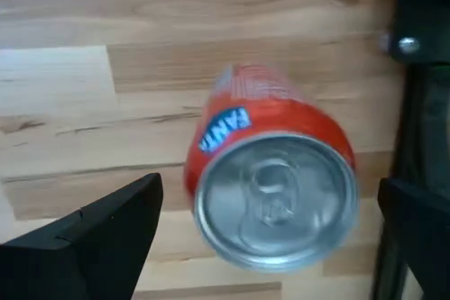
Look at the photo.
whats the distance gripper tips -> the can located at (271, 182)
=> Estimated at 1.2 centimeters.
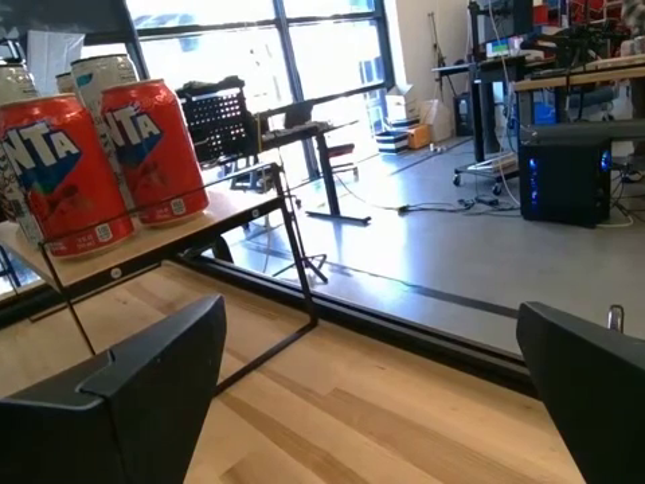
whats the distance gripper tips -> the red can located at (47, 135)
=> Estimated at 31.5 centimeters.
